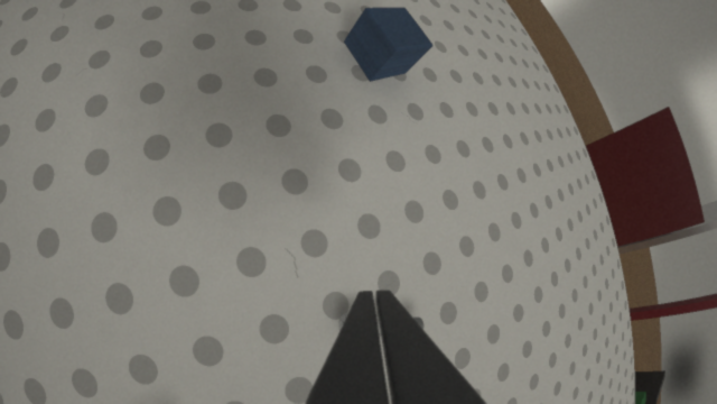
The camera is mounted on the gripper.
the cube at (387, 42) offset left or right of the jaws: Right: 0.5 inches
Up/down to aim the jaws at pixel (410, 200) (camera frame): Up
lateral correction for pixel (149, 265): Left
